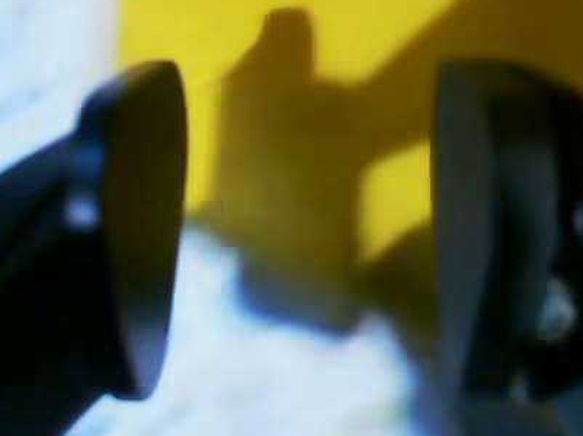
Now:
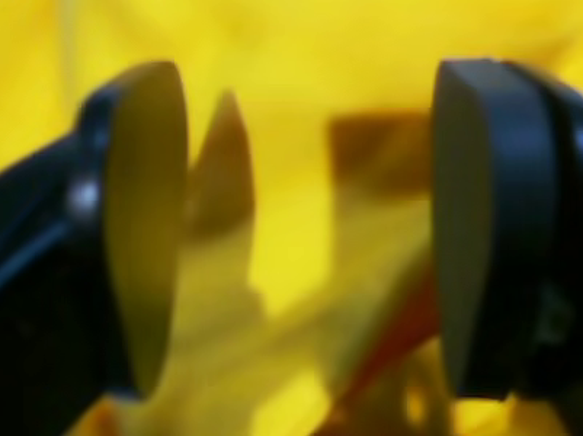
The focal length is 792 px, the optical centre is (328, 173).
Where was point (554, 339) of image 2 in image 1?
on the gripper
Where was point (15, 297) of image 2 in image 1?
on the gripper
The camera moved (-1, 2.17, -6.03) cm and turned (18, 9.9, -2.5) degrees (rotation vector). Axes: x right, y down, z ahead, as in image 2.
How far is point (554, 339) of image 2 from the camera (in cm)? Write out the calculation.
Match in image 1: it moves with the camera, so can't triangulate
Estimated depth ≈ 9.0 cm
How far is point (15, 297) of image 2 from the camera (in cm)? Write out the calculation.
Match in image 1: it moves with the camera, so can't triangulate
Estimated depth ≈ 8.0 cm
